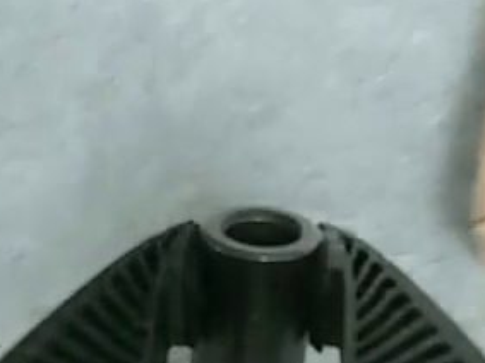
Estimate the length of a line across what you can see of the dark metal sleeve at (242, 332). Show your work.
True span ~ 1.7 cm
Opposite edges: (199, 330), (307, 335)
Span in pixels = sqrt((307 - 199)**2 + (335 - 330)**2) = 108 px
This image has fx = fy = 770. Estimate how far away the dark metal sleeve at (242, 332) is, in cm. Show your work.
Distance from the camera = focal length * true span / span in pixels = 770 * 1.7 / 108 = 12.1 cm
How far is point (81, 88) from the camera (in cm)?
50.8
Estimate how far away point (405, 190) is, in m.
0.387
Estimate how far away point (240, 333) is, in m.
0.116
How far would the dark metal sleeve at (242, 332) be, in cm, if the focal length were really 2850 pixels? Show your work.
Distance from the camera = focal length * true span / span in pixels = 2850 * 1.7 / 108 = 44.9 cm
